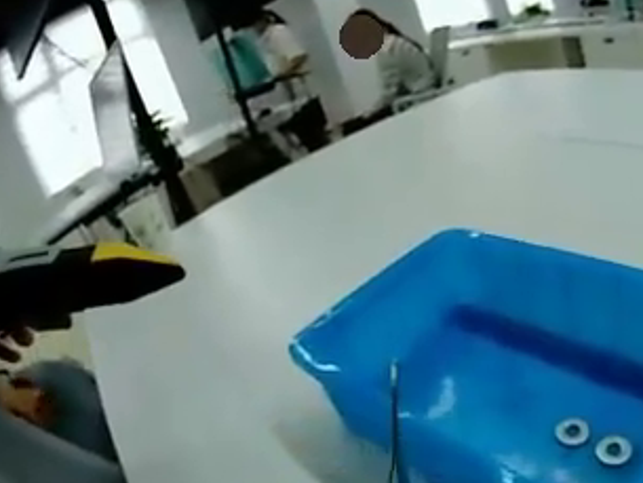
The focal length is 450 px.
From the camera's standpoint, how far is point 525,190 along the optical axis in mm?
389

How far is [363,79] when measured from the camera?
401.8 cm

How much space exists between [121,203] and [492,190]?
59.5cm

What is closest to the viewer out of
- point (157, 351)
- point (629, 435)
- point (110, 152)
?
point (629, 435)

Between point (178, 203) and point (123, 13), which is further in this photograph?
point (123, 13)

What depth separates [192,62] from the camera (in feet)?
12.957

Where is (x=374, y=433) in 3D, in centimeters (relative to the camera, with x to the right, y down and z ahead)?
(2.3, 8.7, 18.9)

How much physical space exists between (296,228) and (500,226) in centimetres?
24.1

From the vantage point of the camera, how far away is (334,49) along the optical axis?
425.8 centimetres

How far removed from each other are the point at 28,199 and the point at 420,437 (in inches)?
164.99

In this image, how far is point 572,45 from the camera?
2.931 m

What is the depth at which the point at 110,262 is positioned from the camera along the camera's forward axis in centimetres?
19.6

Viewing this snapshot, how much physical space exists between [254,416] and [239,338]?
9.5cm

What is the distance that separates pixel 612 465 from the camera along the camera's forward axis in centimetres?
13.1

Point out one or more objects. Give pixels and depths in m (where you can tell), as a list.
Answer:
- thin metal tweezers (393, 439)
- blue container (513, 344): 0.217 m

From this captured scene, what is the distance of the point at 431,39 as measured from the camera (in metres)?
2.164

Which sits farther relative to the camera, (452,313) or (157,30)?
(157,30)

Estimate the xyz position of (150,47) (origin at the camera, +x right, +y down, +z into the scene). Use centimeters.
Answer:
(-166.1, -186.4, 373.9)
